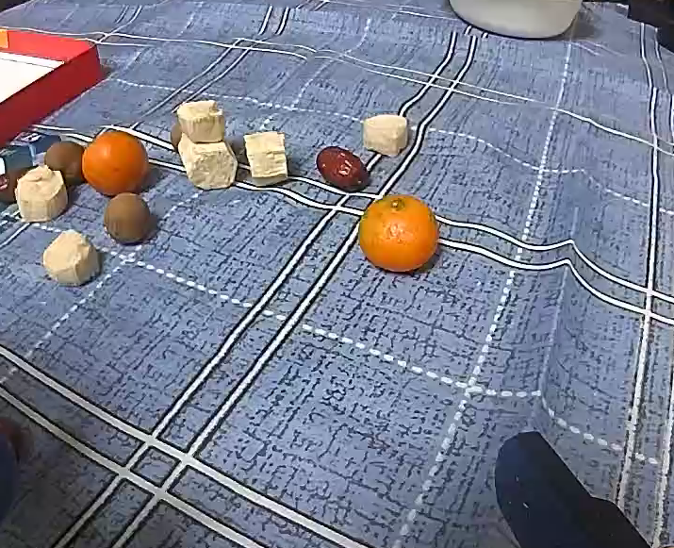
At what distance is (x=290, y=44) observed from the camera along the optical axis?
419 mm

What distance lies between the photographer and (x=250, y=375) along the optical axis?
20.1cm

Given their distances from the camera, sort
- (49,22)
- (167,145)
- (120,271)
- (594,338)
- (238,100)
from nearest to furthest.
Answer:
1. (594,338)
2. (120,271)
3. (167,145)
4. (238,100)
5. (49,22)

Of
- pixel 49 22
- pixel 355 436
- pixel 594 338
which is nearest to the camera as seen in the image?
pixel 355 436

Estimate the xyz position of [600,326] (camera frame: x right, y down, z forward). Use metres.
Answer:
(0.108, 0.021, 0.220)

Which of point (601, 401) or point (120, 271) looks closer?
point (601, 401)

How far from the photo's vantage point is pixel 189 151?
10.83 inches

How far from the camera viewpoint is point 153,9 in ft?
1.572

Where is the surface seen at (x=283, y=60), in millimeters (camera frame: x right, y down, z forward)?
(-36, -154, 398)

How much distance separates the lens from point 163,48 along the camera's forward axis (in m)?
0.419

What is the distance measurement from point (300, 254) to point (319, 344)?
5.2 centimetres

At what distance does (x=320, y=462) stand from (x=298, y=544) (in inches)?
1.13

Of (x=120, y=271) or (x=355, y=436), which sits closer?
(x=355, y=436)

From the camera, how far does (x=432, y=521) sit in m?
0.161

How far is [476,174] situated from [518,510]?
0.726ft

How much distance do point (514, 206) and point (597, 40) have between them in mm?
286

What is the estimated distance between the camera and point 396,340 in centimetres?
21.4

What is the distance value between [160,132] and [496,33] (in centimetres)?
29.3

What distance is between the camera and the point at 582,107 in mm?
352

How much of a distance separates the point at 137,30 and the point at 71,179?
23.5 centimetres

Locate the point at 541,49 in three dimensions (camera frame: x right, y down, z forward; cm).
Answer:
(17.0, -17.9, 42.4)

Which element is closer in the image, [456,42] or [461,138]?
[461,138]

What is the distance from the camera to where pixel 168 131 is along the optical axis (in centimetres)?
32.0
